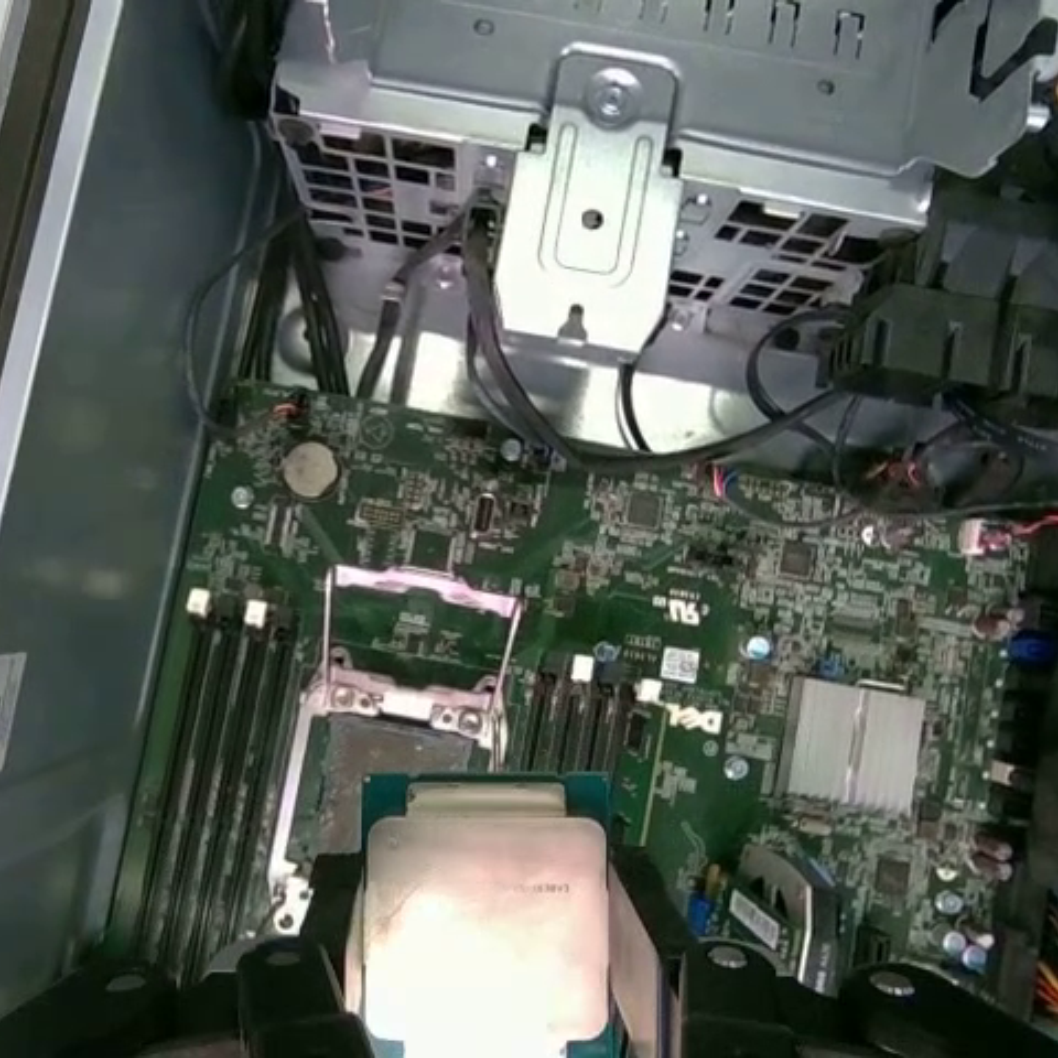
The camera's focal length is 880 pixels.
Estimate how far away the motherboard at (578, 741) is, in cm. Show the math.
Actual size ≈ 30.4 cm
Edges: (159, 669), (989, 813)
Size in pixels = √((989 - 159)² + (813 - 669)²) = 842 px
Depth = focal length × actual size / size in pixels = 880 × 30.4 / 842 = 31.8 cm
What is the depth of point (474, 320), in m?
0.259
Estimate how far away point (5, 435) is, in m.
0.174
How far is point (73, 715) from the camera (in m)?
0.254
